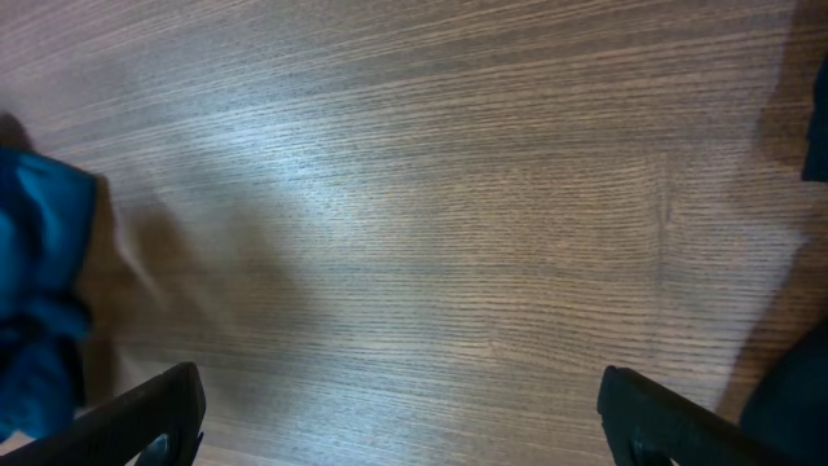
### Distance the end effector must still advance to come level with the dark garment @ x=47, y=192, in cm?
Roughly 20.3 cm.

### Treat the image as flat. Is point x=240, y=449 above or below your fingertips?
In the image, point x=240, y=449 is below the fingertips.

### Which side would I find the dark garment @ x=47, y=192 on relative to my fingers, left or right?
Left, that's it.

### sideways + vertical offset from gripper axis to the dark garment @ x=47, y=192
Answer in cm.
You'd move 25.6 cm to the left and 2.4 cm down.

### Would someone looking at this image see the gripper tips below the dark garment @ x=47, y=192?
Yes.

